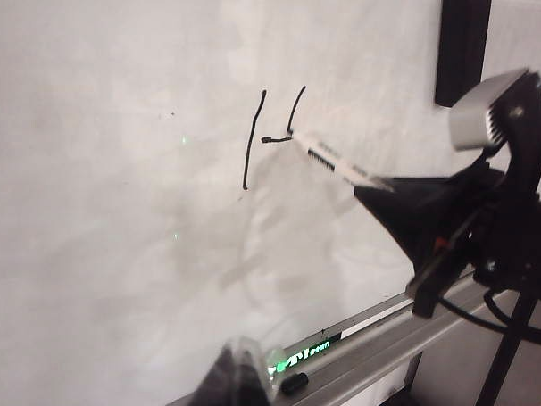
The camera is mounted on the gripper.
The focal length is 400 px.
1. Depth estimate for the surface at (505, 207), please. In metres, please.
0.235 m.
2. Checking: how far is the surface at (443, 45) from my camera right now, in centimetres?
43.0 cm.
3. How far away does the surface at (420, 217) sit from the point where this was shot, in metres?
0.263 m.
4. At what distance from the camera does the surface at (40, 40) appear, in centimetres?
21.9 cm.
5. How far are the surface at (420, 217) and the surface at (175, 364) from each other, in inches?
10.6 in.
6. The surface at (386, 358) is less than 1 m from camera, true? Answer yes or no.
Yes.
